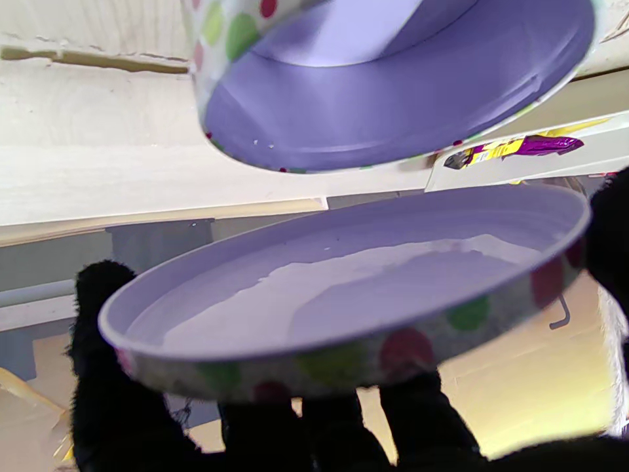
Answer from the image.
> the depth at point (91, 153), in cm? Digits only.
28.3
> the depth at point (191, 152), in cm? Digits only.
31.2
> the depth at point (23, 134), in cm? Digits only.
24.2
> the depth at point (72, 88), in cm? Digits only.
20.0
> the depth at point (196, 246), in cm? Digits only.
48.4
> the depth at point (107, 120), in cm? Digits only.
23.8
